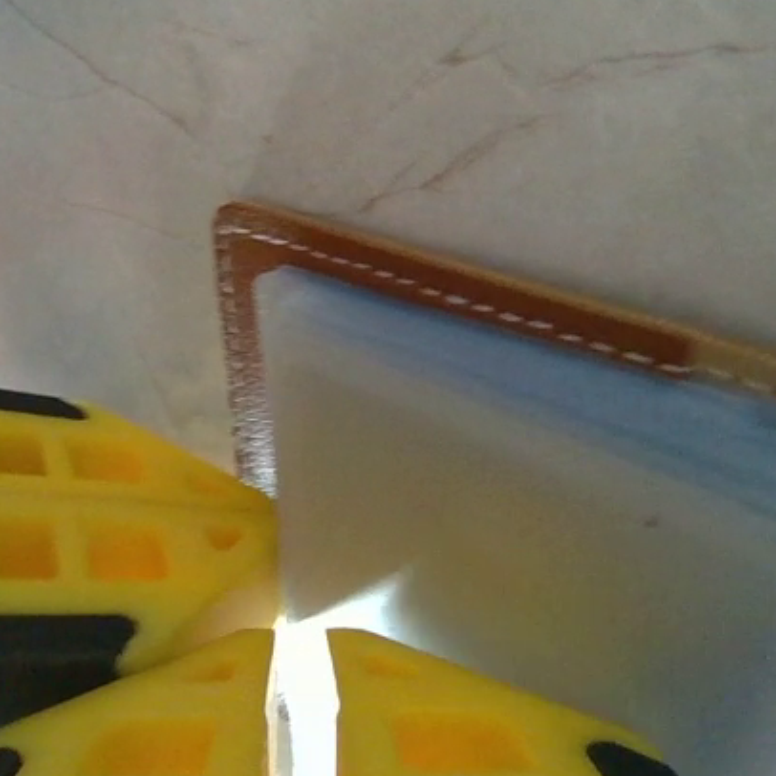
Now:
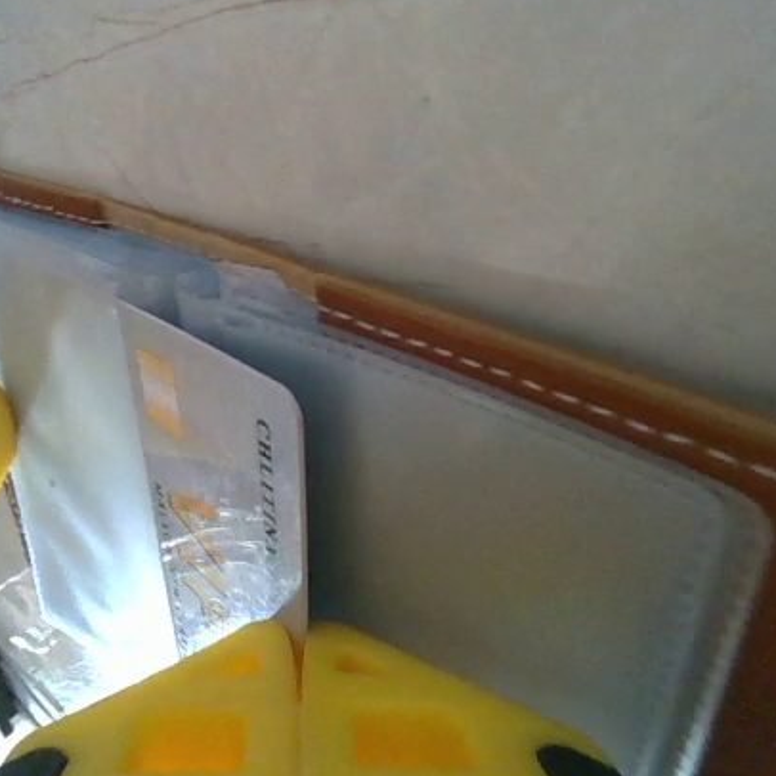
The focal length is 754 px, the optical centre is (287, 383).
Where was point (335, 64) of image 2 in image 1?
out of view
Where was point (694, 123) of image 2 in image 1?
out of view
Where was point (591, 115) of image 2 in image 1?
out of view
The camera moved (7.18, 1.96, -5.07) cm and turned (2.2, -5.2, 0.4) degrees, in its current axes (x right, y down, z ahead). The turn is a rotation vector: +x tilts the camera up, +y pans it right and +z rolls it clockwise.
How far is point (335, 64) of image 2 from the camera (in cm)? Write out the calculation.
Same point in image 1: out of view, so can't triangulate
Estimated depth ≈ 7.0 cm
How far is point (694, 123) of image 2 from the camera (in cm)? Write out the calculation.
Same point in image 1: out of view, so can't triangulate
Estimated depth ≈ 5.2 cm
